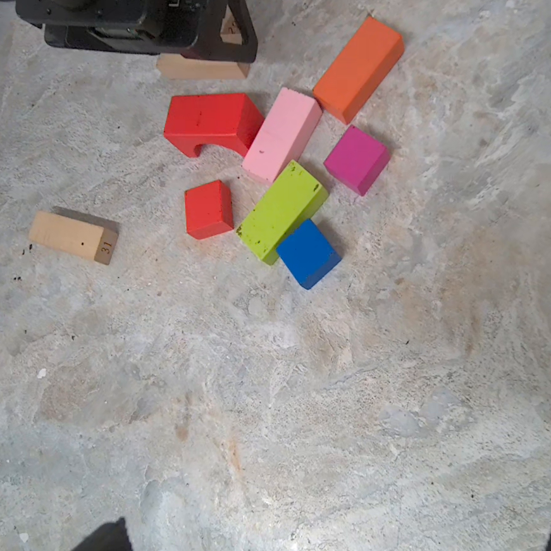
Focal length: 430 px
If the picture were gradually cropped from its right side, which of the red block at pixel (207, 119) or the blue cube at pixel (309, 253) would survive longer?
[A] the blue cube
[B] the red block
[B]
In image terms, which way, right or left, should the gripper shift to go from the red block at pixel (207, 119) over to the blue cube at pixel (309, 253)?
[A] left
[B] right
[B]
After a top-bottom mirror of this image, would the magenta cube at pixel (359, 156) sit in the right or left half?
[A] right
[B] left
[A]
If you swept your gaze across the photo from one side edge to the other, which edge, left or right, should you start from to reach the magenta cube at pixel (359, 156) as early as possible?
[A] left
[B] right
[B]
